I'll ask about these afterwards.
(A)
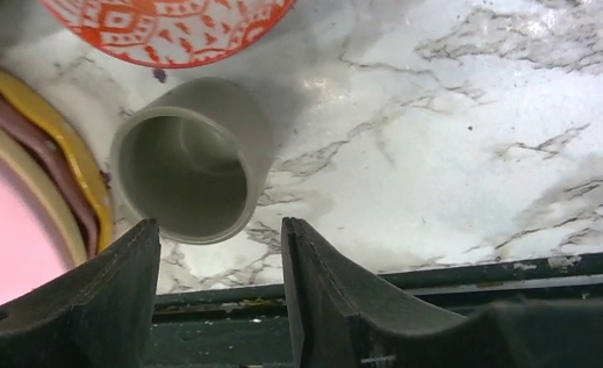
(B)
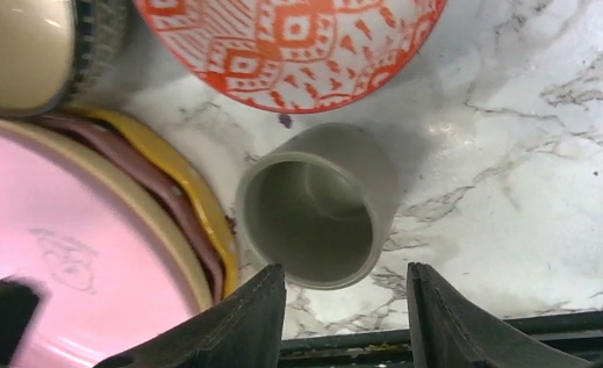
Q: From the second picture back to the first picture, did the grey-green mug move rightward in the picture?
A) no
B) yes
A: A)
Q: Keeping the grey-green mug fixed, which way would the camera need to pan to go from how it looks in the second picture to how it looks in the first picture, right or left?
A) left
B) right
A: B)
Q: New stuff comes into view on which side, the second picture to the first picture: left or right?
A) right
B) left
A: A)
